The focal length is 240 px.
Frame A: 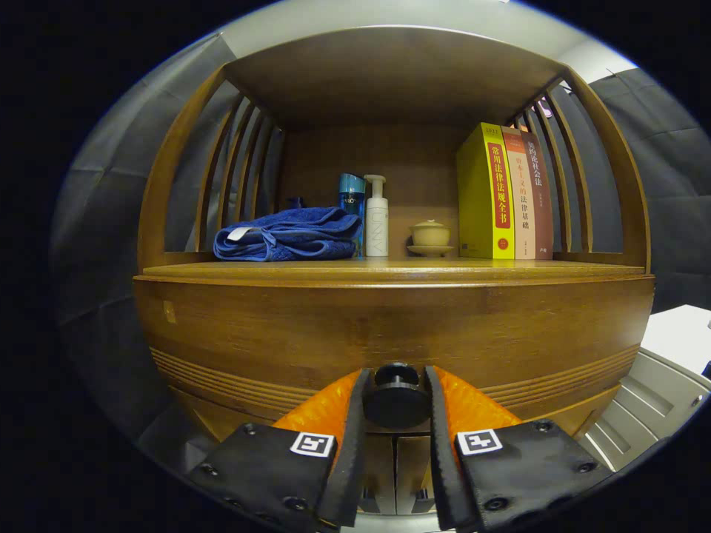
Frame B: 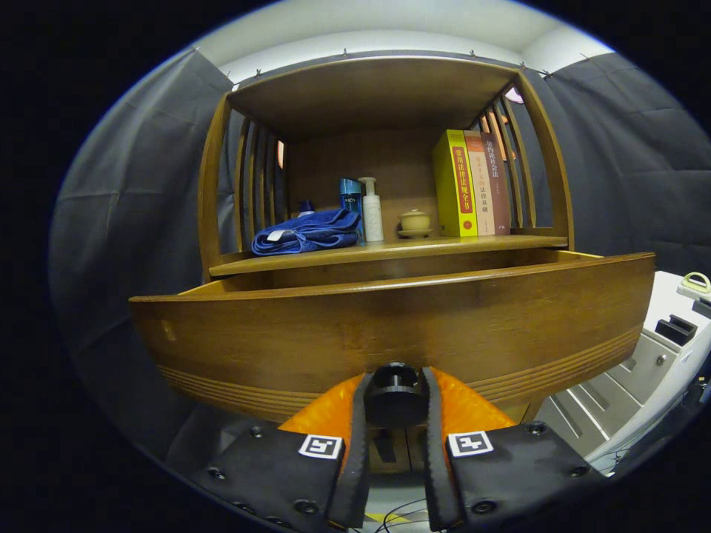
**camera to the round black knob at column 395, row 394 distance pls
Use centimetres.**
~10.3 cm

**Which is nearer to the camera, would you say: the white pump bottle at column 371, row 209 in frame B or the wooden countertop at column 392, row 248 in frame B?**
the wooden countertop

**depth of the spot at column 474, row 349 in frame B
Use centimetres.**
~13.8 cm

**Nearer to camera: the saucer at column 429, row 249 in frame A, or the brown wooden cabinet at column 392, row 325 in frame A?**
the brown wooden cabinet

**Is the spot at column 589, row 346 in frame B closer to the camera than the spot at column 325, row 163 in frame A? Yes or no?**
yes

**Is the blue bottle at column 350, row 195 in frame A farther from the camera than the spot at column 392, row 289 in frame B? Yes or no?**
yes

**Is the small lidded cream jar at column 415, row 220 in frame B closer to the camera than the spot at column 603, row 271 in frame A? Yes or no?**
no

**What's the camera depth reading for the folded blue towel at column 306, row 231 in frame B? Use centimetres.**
~40.7 cm

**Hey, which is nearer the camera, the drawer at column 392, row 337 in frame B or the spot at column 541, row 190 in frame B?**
the drawer at column 392, row 337 in frame B

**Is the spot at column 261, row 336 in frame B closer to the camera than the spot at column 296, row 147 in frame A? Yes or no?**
yes

